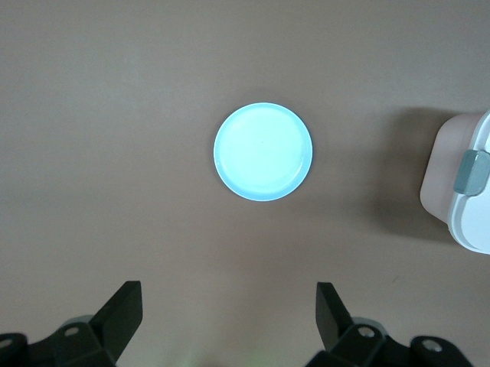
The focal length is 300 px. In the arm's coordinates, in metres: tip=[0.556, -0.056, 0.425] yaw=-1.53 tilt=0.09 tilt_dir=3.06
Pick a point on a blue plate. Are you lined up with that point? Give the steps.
Blue plate: pixel (262, 143)
Going straight down, the gripper lands at: (244, 180)
Offset right in the image ≈ 0.037 m
Offset up in the image ≈ 0.071 m
Image right, in the arm's axes = (cos(yaw), sin(yaw)) = (cos(-1.53), sin(-1.53)) = (0.041, -0.999)
Image up, in the arm's axes = (-sin(yaw), cos(yaw)) = (0.999, 0.041)
Move = offset right × image right + offset up × image up = 0.037 × (0.041, -0.999) + 0.071 × (0.999, 0.041) = (0.072, -0.034) m
Goal = tip + move = (0.556, -0.056) + (0.072, -0.034) = (0.628, -0.090) m
Distance to move = √(0.072² + (-0.034)²) = 0.080 m
Lined up (within 0.02 m)? 0.080 ≥ 0.02, so no
